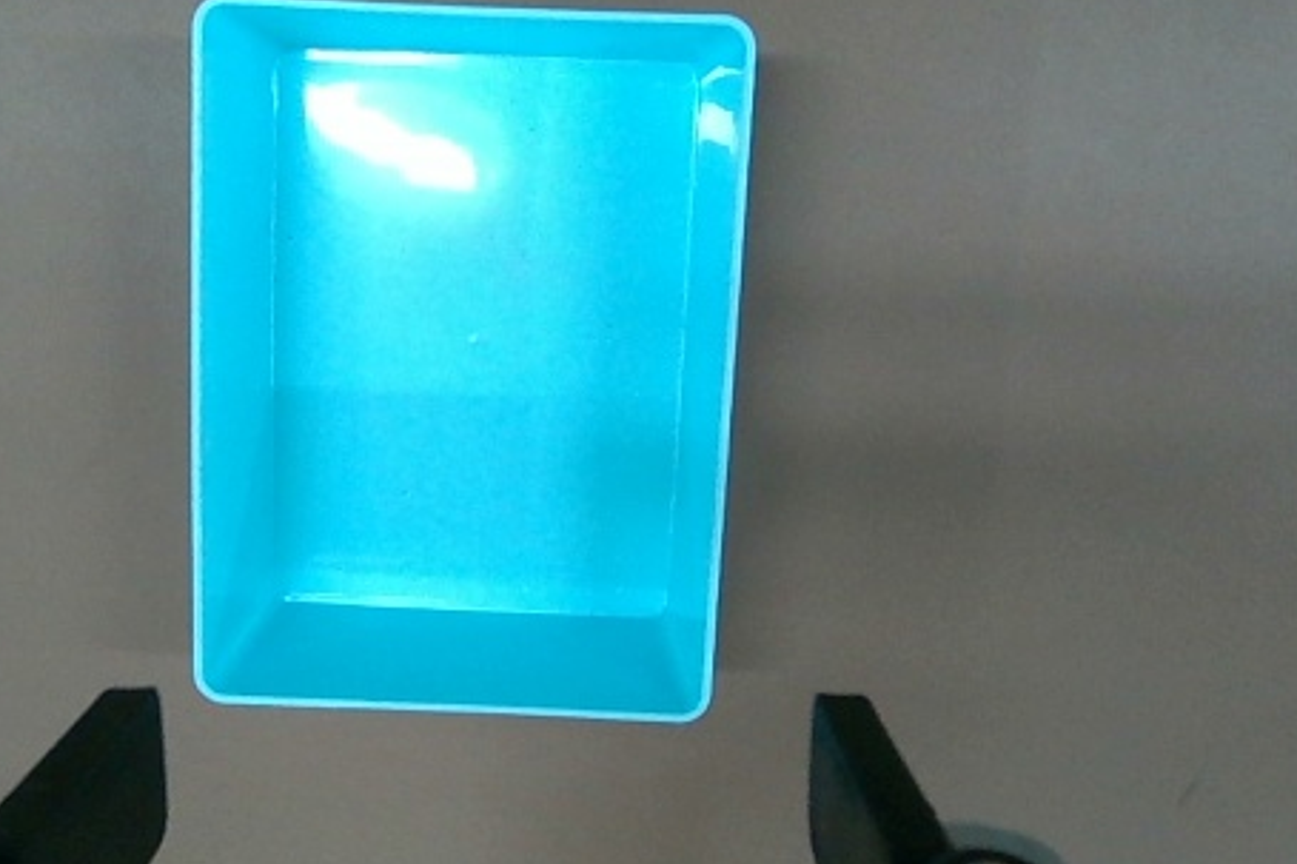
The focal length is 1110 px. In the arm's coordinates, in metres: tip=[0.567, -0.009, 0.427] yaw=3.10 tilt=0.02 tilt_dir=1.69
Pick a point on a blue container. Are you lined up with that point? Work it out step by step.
Blue container: at (232, 355)
Going straight down, the gripper lands at: (536, 372)
Error right in the picture ≈ -0.145 m
Error up in the picture ≈ 0.019 m
Picture right, in the arm's axes = (cos(yaw), sin(yaw)) = (cos(3.10), sin(3.10)) = (-0.999, 0.042)
Picture up, in the arm's axes = (-sin(yaw), cos(yaw)) = (-0.042, -0.999)
Move = error right × picture right + error up × picture up = -0.145 × (-0.999, 0.042) + 0.019 × (-0.042, -0.999) = (0.144, -0.025) m
Target = tip + move = (0.567, -0.009) + (0.144, -0.025) = (0.711, -0.034) m
Distance to move = √(0.144² + (-0.025)²) = 0.146 m
Lined up (within 0.02 m)? 0.146 ≥ 0.02, so no
